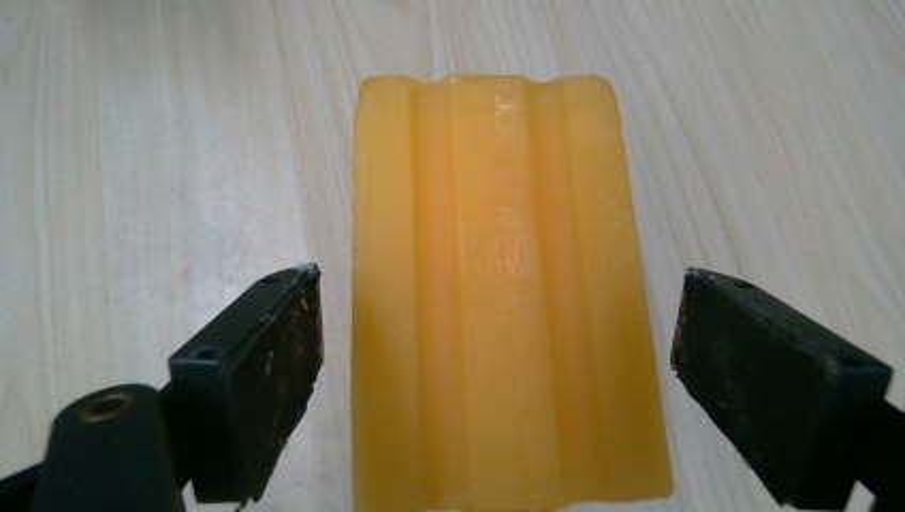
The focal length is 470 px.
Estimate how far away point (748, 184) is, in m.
0.216
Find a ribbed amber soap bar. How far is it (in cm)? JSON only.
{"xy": [506, 414], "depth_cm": 10.3}
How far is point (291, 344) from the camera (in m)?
0.081
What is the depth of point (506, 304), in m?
0.110
